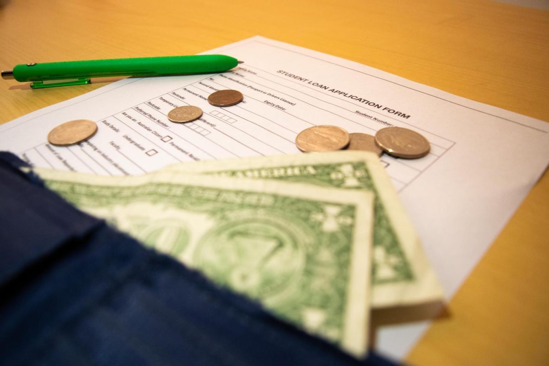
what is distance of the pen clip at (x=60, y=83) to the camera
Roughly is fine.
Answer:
0.24 m.
